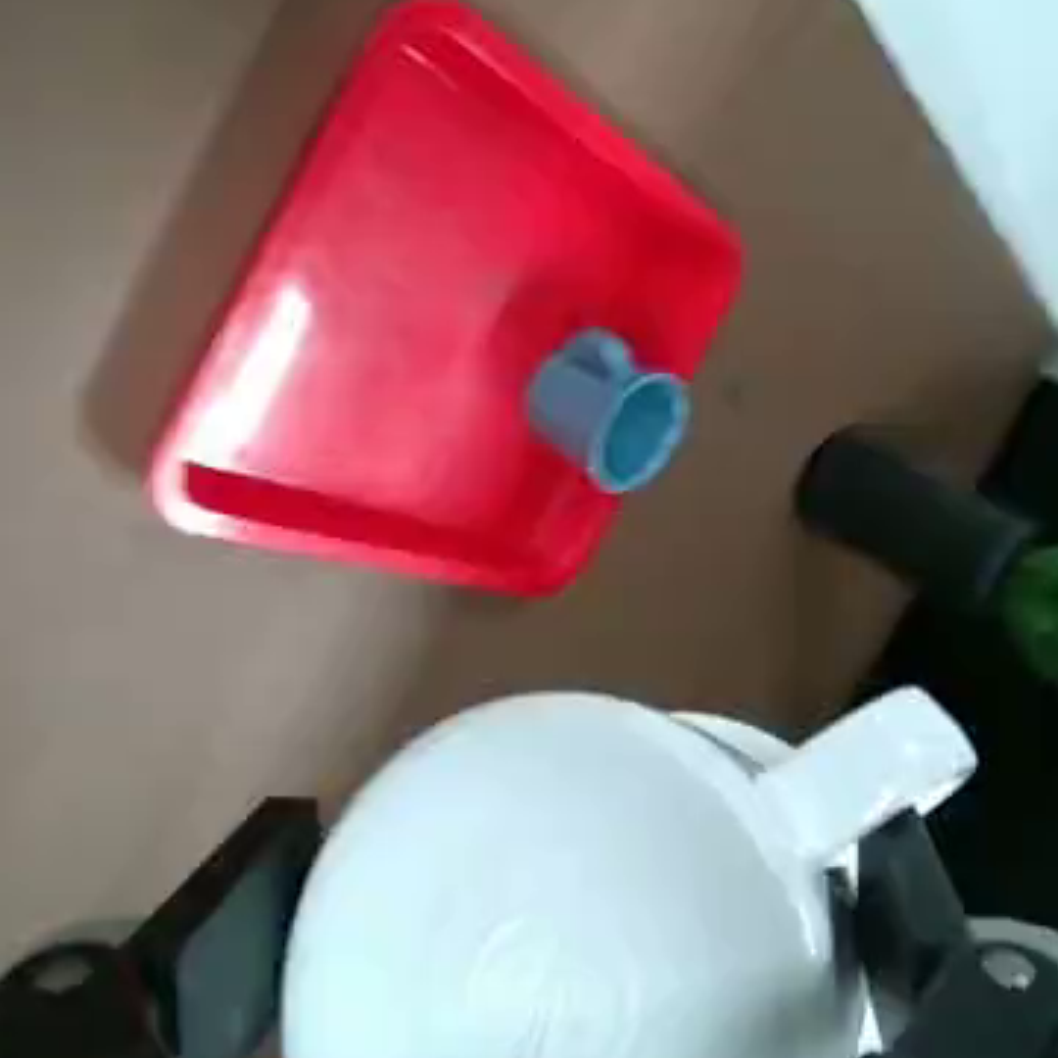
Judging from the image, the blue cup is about nine centimetres long.
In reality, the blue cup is six centimetres wide.
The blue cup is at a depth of sixty-three centimetres.
